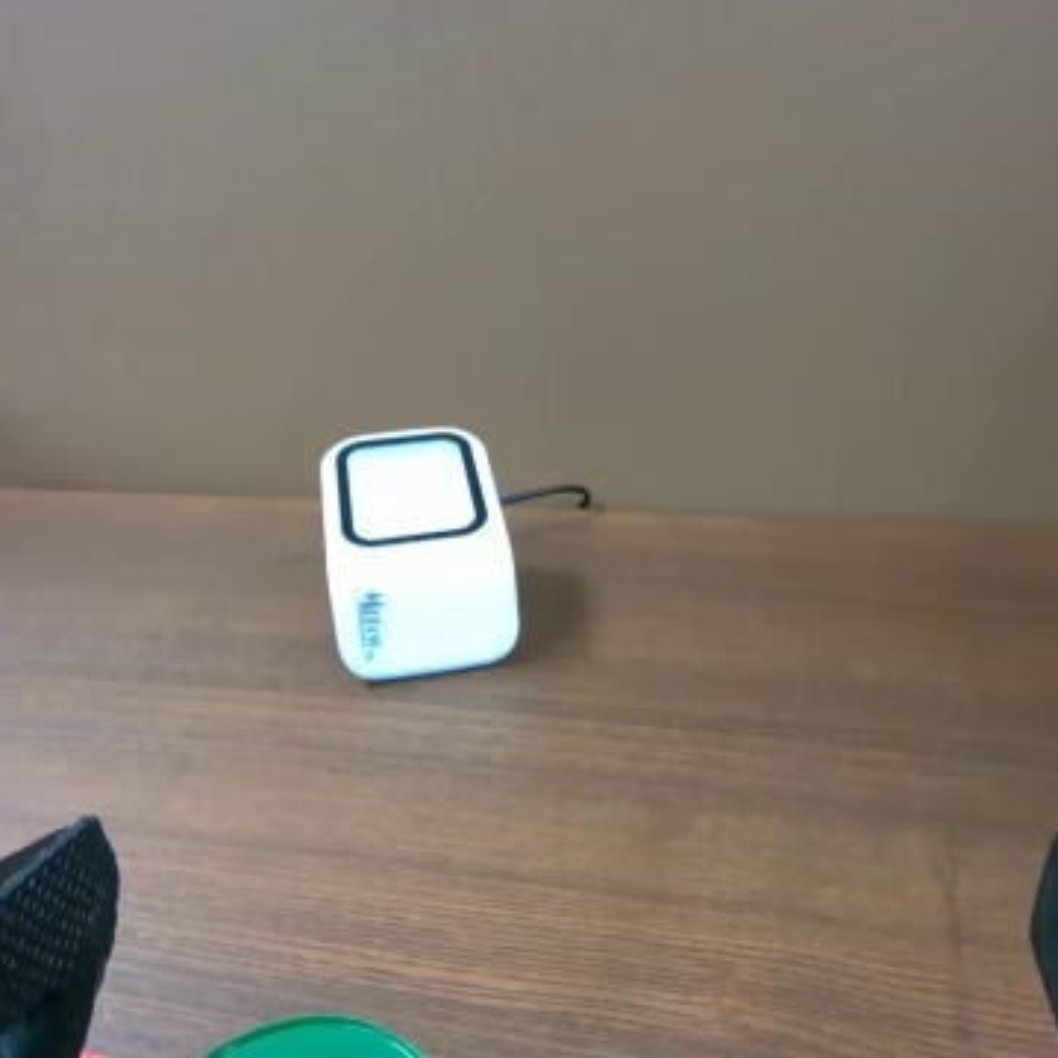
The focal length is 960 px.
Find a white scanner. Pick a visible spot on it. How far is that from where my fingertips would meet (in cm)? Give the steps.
Where the fingertips would meet: pixel (573, 876), depth ~ 9.5 cm
White scanner: pixel (418, 548), depth ~ 46.9 cm
Forward = object depth - fingertip depth = 46.9 - 9.5 = 37.4 cm
Right of the fingertips ~ -7.6 cm
Down from the fingertips ~ -2.4 cm
Straight-line distance = sqrt(forward**2 + right**2 + down**2) = sqrt(37.4**2 + (-7.6)**2 + (-2.4)**2) = 38.2 cm
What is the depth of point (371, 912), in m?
0.342
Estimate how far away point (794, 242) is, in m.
0.561
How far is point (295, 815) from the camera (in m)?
0.391
